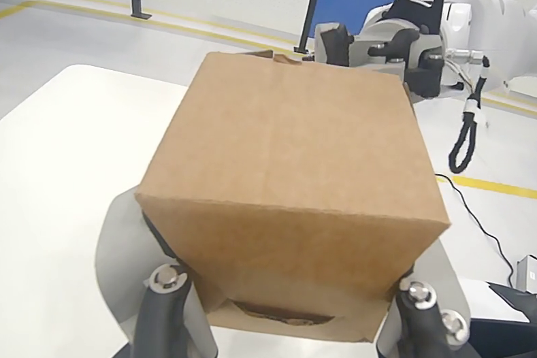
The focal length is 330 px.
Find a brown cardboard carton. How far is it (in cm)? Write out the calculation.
Location: (289, 180)
Opposite edges: (144, 176), (447, 218)
Span in pixels = √((447 − 144)² + (218 − 176)²) = 306 px
Actual span ≈ 7.7 cm
Depth = focal length × actual span / span in pixels = 330 × 7.7 / 306 = 8.3 cm
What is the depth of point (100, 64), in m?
1.92
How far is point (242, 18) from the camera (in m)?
2.73
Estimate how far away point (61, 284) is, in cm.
29.6
